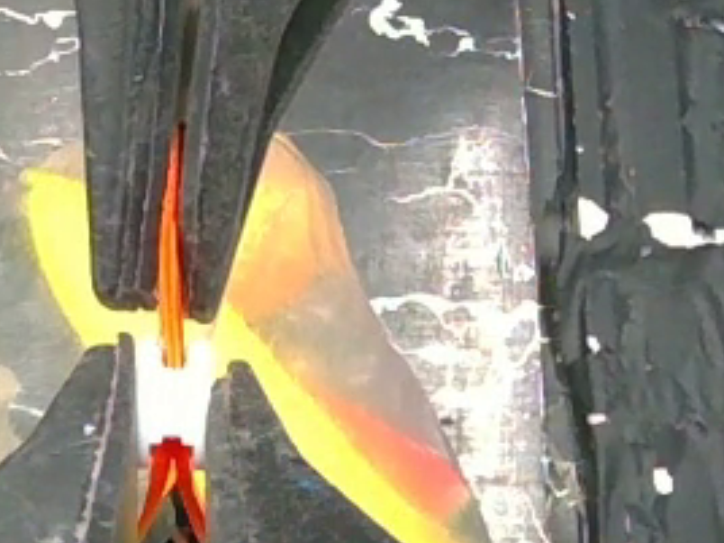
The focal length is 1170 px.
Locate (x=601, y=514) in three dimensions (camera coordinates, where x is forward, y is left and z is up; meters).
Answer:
(0.408, -0.078, -0.081)

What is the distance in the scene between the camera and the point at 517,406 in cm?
41.3

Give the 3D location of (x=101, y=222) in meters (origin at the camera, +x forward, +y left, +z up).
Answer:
(0.138, 0.032, 0.006)

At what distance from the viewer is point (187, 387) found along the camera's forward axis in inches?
5.44

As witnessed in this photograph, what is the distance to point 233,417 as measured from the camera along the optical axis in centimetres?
12.4

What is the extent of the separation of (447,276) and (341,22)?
0.105 metres

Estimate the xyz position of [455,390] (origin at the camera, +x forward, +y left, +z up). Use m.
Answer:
(0.411, -0.030, -0.041)

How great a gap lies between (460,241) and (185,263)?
0.948ft

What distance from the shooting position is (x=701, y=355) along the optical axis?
16.76 inches

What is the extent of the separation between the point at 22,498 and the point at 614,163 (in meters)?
0.370

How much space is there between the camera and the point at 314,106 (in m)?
0.433

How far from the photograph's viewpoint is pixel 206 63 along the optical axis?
0.424 feet

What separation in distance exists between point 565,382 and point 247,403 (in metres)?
0.301

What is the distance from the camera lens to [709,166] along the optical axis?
1.462 ft

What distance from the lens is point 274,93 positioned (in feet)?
0.441

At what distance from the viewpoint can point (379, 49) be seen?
0.442 metres
